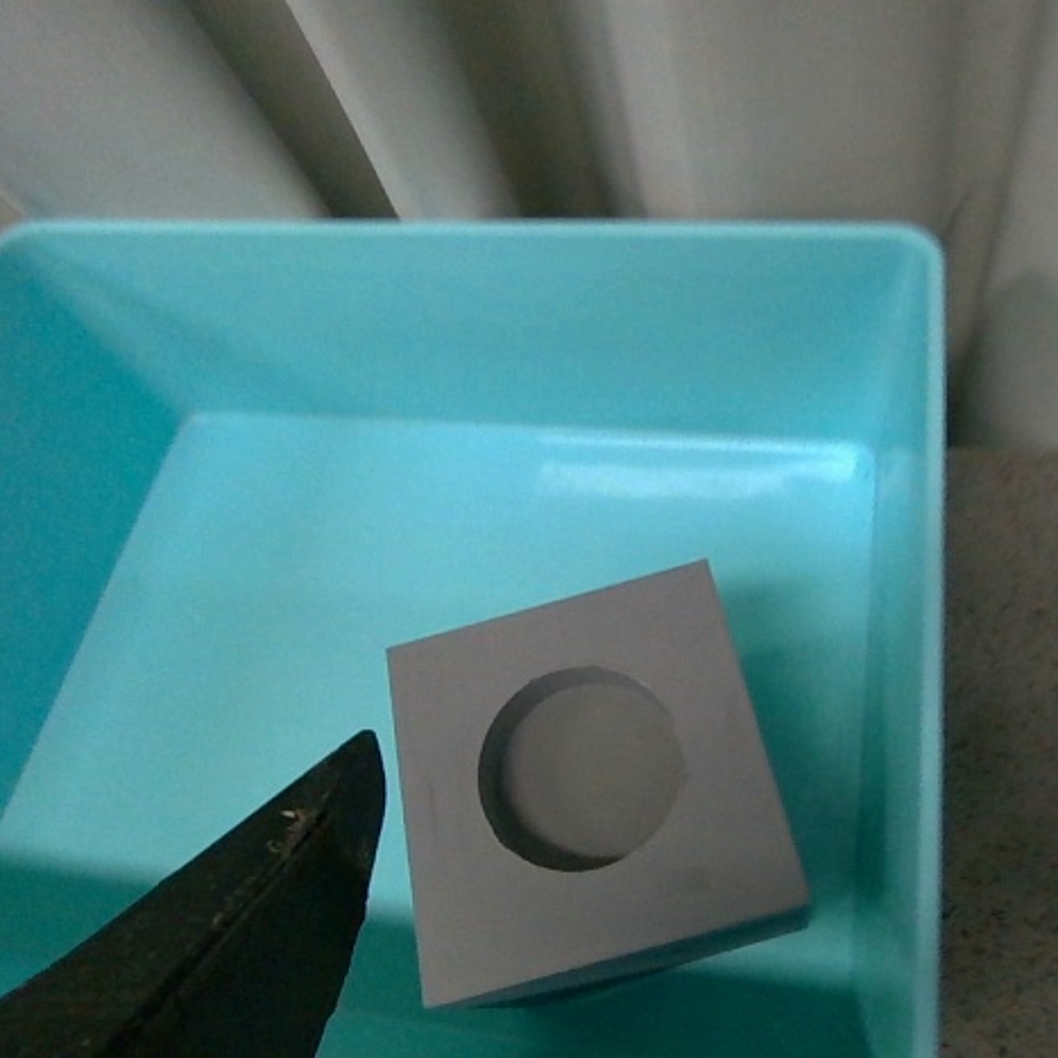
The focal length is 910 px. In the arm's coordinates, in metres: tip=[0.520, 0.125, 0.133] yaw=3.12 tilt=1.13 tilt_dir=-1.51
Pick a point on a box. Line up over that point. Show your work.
Box: pixel (250, 458)
Spot straight below the gripper: (791, 1009)
Error right in the picture: about -0.215 m
Error up in the picture: about 0.208 m
Picture right, in the arm's axes = (cos(yaw), sin(yaw)) = (cos(3.12), sin(3.12)) = (-1.000, 0.022)
Picture up, in the arm's axes = (-sin(yaw), cos(yaw)) = (-0.022, -1.000)
Move = error right * picture right + error up * picture up = -0.215 * (-1.000, 0.022) + 0.208 * (-0.022, -1.000) = (0.210, -0.213) m
Goal = tip + move = (0.520, 0.125) + (0.210, -0.213) = (0.730, -0.088) m
Length of the move = sqrt(0.210^2 + (-0.213)^2) = 0.299 m
Lined up before moving (within 0.02 m)? 0.299 >= 0.02, so no
